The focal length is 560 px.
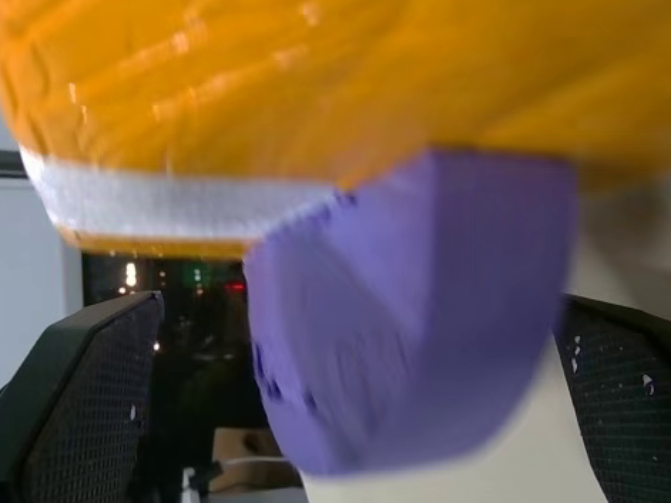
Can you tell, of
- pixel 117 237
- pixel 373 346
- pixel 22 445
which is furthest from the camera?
pixel 117 237

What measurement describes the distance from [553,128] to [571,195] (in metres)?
0.011

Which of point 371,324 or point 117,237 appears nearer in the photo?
point 371,324

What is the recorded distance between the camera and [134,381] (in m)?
0.087

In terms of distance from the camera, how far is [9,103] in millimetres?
66

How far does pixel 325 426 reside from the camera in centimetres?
9.0

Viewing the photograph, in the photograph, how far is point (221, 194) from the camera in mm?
86

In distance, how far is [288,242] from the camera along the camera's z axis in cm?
10.0

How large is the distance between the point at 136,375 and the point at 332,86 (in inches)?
2.21

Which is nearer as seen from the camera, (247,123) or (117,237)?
(247,123)

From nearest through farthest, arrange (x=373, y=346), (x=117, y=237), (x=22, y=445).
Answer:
(x=22, y=445) → (x=373, y=346) → (x=117, y=237)

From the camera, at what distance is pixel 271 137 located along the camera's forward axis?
0.229 ft

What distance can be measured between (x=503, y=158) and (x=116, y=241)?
0.241 feet

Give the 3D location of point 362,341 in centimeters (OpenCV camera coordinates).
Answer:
(0.4, 1.3, 8.1)

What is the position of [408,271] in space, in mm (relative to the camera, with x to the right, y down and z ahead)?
(9, 3, 73)

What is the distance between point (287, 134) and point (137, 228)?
4.3 centimetres

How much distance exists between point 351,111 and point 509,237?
26 millimetres

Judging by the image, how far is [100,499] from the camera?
71 millimetres

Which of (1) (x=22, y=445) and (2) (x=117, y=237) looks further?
(2) (x=117, y=237)

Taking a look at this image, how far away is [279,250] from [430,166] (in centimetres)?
4.2

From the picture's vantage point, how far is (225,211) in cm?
9.4

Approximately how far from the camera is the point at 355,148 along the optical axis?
72mm

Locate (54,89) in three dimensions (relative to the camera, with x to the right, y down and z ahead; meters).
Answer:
(-0.032, -0.019, 0.063)
